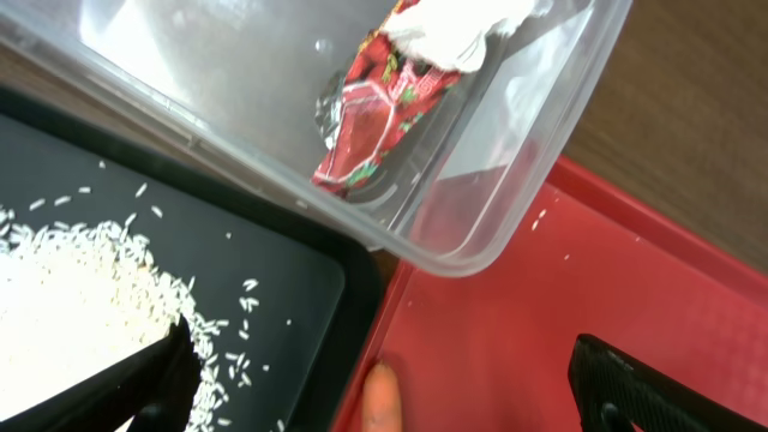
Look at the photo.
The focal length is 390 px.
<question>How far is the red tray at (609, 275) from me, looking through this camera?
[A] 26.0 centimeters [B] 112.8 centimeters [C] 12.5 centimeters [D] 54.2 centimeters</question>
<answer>A</answer>
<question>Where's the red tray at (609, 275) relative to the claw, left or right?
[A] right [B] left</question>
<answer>A</answer>
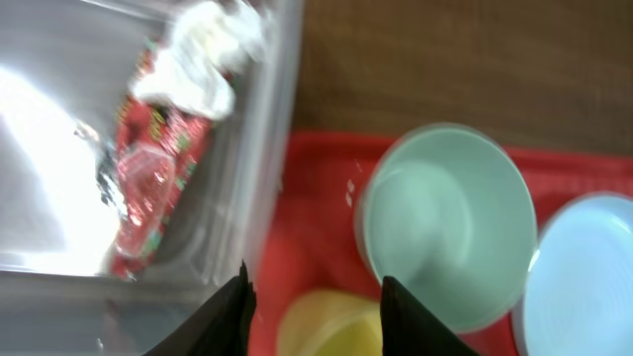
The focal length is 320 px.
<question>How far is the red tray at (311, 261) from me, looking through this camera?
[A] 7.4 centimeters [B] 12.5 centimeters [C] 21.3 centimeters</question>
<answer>C</answer>
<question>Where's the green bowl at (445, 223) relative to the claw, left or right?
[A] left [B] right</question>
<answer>B</answer>
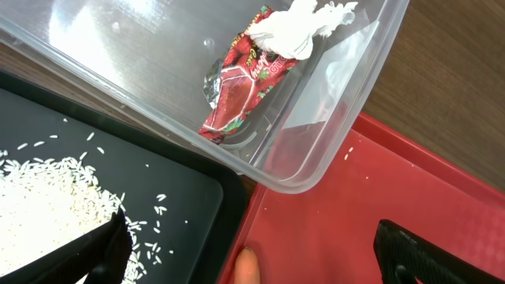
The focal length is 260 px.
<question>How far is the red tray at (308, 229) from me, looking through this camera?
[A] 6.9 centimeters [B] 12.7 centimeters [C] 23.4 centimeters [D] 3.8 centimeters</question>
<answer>C</answer>
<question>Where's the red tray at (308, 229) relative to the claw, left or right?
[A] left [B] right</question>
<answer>B</answer>
